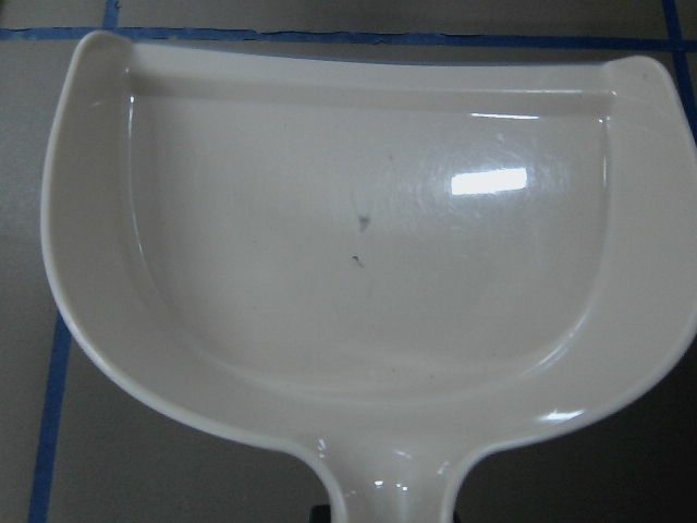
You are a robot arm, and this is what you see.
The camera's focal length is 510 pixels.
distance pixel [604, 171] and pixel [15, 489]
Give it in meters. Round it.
Estimated: 0.35 m.
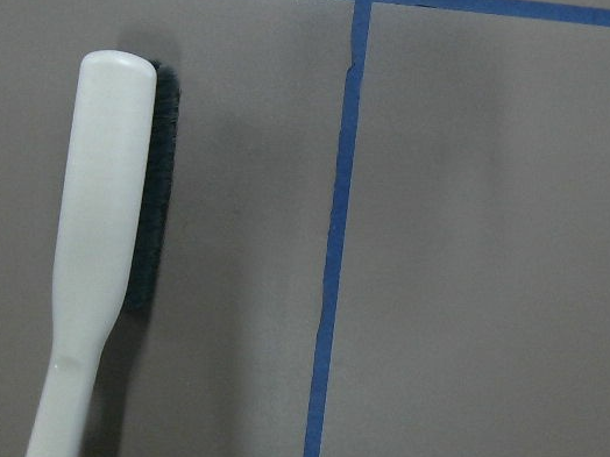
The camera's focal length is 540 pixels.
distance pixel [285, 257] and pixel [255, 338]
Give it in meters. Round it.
Estimated: 0.05 m.
